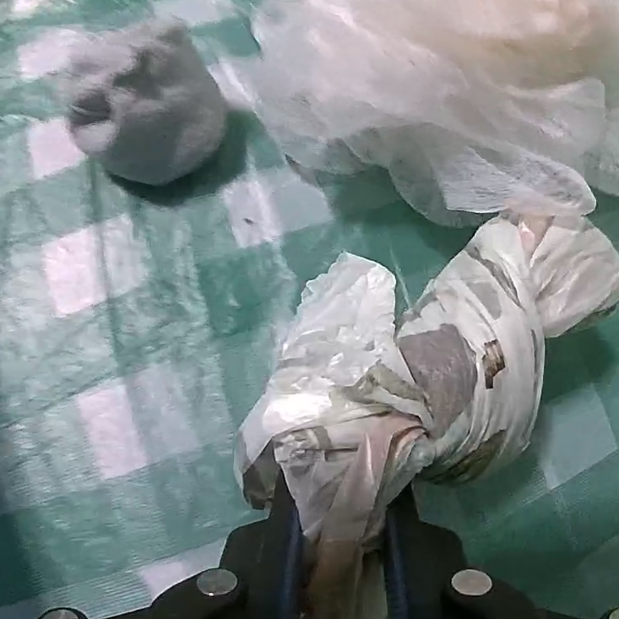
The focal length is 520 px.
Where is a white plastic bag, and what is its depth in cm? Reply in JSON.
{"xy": [371, 399], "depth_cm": 10.5}
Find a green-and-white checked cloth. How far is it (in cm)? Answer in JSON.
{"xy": [89, 331], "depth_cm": 16.0}
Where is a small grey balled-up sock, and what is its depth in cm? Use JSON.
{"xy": [146, 105], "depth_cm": 14.2}
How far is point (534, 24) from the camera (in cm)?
11.1
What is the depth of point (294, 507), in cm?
10.0
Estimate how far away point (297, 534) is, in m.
0.094
